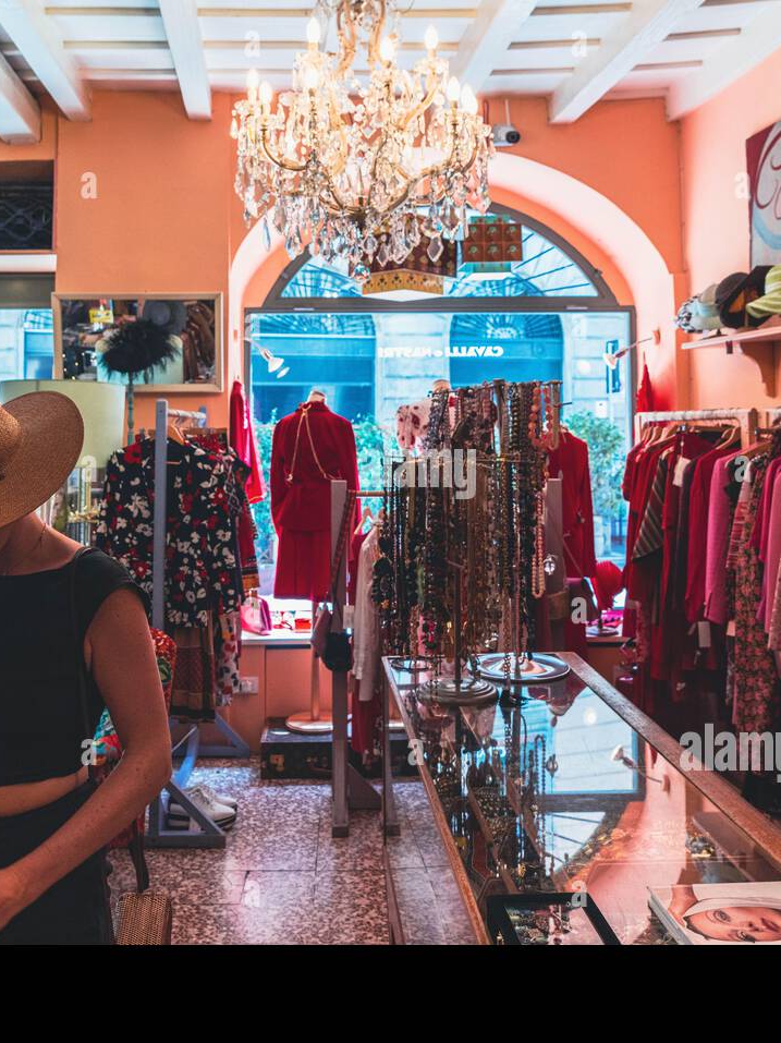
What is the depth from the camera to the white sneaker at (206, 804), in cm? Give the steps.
Edge pixels: (165, 807), (238, 805)
Physical span across the view: about 30.6 cm
Span in pixels = sqrt((238 - 165)^2 + (807 - 805)^2) = 73 px
Focal length: about 990 px
Depth = focal length * physical span / span in pixels = 990 * 30.6 / 73 = 415.0 cm
